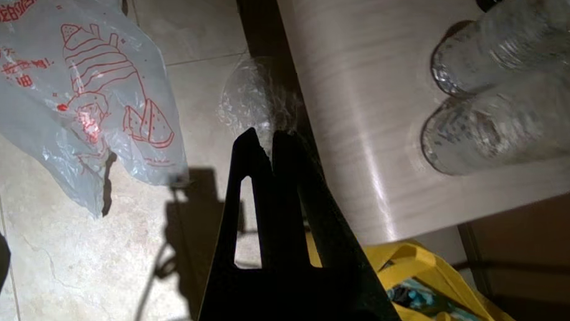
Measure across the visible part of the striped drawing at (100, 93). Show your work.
True size ~ 12.9 cm
Edge pixels: (71, 111), (138, 72)
Apparent size = sqrt((138 - 71)**2 + (111 - 72)**2) = 78 px
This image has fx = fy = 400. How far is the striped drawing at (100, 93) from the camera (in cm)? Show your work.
Distance from the camera = focal length * true size / apparent size = 400 * 12.9 / 78 = 66.2 cm
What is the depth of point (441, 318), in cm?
55.8
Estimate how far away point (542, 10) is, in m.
0.313
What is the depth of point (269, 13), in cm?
86.6
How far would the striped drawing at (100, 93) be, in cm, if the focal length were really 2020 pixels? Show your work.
Distance from the camera = focal length * true size / apparent size = 2020 * 12.9 / 78 = 334.1 cm
